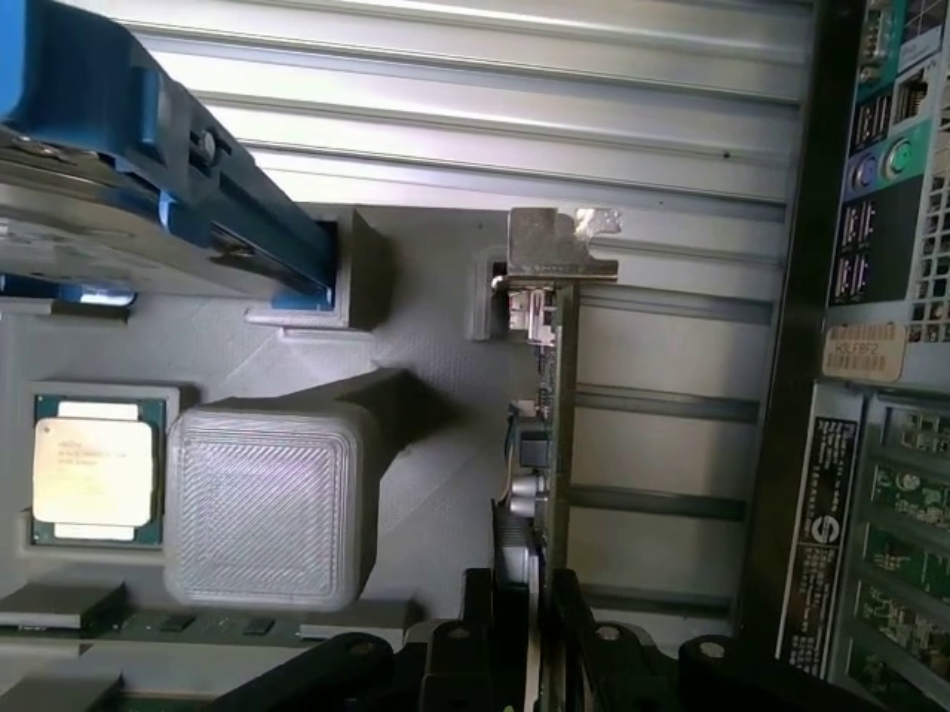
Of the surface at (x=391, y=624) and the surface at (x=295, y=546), the surface at (x=295, y=546) is higher.
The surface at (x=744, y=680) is 13.8 centimetres above the table.
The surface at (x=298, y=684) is 14.0 centimetres above the table.
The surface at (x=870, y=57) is 3.2 centimetres above the table.
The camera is 22.2 centimetres above the table.
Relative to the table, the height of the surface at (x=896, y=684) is 2.0 centimetres.
